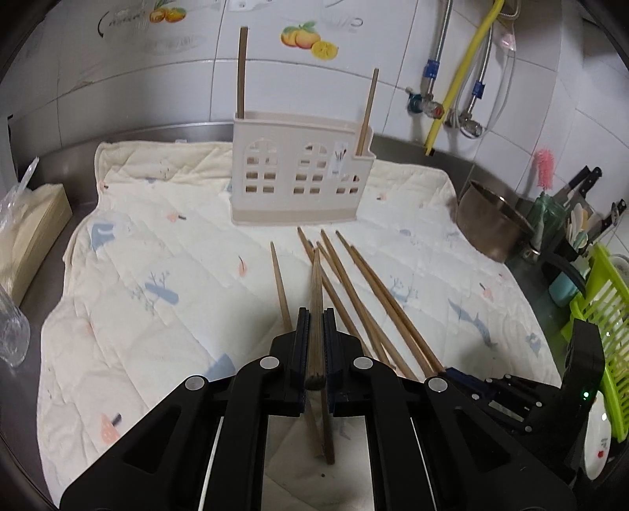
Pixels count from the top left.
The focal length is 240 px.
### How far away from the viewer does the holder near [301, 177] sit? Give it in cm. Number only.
29.2

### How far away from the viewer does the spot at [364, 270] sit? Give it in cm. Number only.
29.0

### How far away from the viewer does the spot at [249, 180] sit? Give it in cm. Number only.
27.7

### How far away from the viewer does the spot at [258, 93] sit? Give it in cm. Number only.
32.4

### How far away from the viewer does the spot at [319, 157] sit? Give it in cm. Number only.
27.8

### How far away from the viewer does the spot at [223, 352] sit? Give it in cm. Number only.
18.5

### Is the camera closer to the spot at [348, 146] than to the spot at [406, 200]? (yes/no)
yes

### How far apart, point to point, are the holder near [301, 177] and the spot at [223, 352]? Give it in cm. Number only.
21.7

